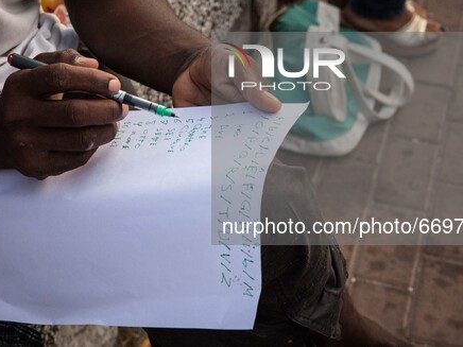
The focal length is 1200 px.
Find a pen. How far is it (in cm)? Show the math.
Location: (116, 97)
Edge pixels: (7, 56), (175, 116)
Size in pixels = sqrt((175 - 7)^2 + (116 - 56)^2) = 178 px
Physical size: about 15.8 cm
Distance from the camera = focal length * physical size / size in pixels = 1200 * 15.8 / 178 = 106.5 cm
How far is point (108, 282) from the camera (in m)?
1.038
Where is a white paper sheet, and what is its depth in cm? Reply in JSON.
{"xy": [117, 235], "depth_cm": 103.0}
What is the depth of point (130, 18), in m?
1.205
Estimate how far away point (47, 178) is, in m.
1.065
